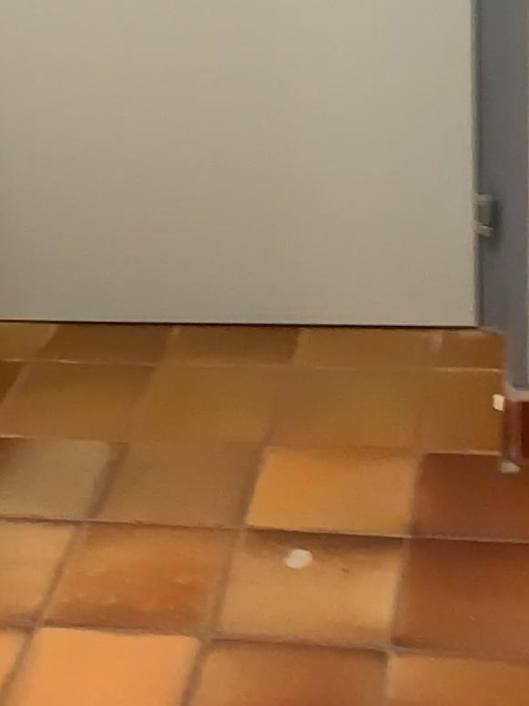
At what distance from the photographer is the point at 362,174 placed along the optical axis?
2.59 metres

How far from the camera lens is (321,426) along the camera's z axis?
96.9 inches

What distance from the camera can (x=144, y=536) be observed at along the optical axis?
2.24 m

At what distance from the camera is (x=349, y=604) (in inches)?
81.4

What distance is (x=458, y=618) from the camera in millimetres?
2024

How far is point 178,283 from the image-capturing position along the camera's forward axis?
2763mm

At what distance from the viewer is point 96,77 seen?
258 centimetres

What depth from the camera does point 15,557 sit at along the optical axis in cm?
222

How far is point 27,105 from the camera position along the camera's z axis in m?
2.64

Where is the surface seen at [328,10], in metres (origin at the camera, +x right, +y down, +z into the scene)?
(0.11, -0.58, 2.44)
